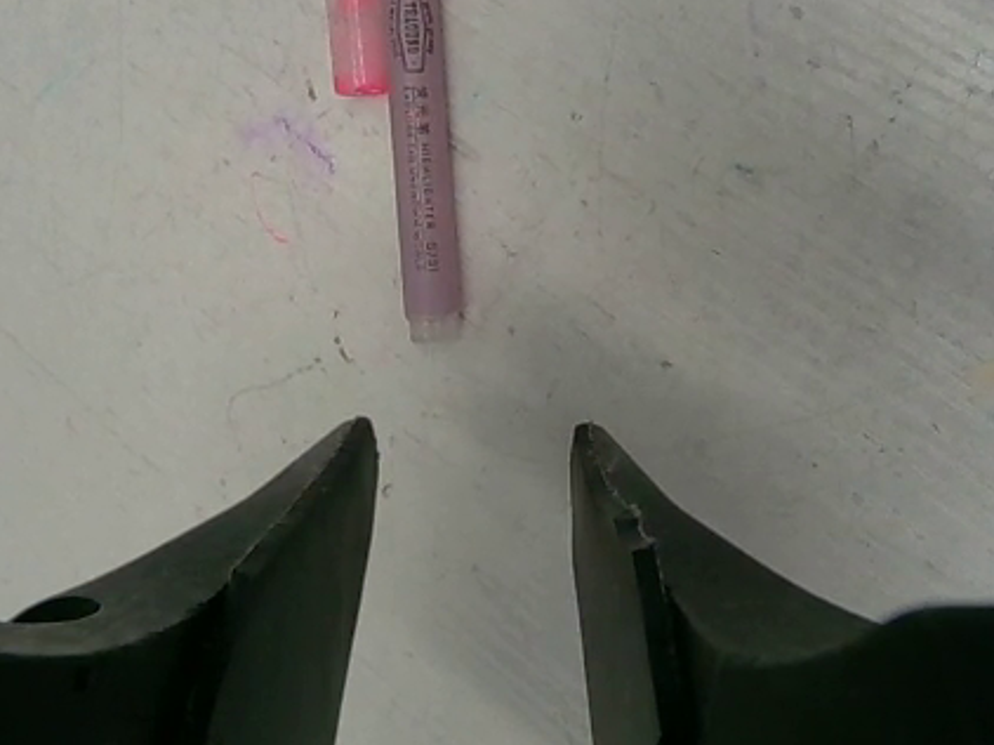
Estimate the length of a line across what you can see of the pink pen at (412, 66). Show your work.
Real span ≈ 1.2 cm
Endpoints: (387, 69), (446, 64)
Span in the image = sqrt((446 - 387)^2 + (69 - 64)^2) = 59 px
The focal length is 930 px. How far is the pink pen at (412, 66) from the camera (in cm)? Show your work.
Depth = focal length * real span / span in the image = 930 * 1.2 / 59 = 18.9 cm
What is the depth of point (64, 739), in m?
0.052
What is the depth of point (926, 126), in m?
0.153
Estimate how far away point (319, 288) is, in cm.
20.9
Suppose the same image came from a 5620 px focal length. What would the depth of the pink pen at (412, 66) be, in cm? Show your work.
Depth = focal length * real span / span in the image = 5620 * 1.2 / 59 = 114.3 cm
